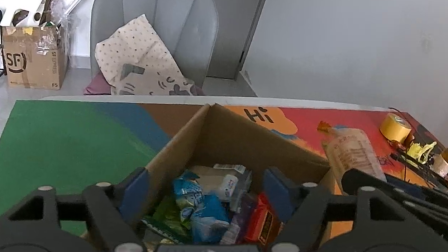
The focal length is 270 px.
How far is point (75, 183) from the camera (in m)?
0.277
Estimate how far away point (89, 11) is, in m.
1.568
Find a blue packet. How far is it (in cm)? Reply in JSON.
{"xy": [209, 222], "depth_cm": 20.8}
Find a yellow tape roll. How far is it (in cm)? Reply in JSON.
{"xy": [394, 126], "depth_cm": 55.9}
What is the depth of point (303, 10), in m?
1.514
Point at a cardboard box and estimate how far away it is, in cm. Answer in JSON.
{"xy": [35, 53], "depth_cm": 135.2}
